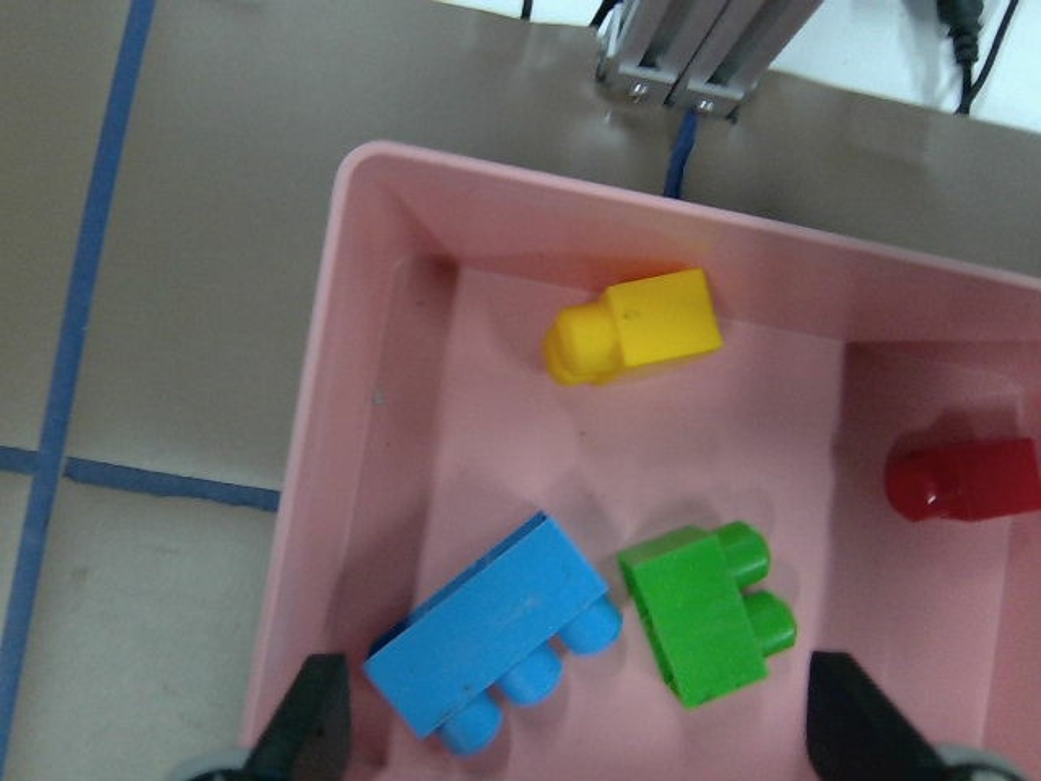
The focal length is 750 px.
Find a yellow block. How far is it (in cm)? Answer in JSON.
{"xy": [659, 318], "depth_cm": 28.8}
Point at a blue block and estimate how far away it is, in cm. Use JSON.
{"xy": [479, 635], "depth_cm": 29.2}
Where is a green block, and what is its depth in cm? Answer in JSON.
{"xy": [713, 633], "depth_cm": 29.8}
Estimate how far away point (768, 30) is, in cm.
28.7
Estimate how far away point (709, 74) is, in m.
0.319
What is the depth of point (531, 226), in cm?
27.4
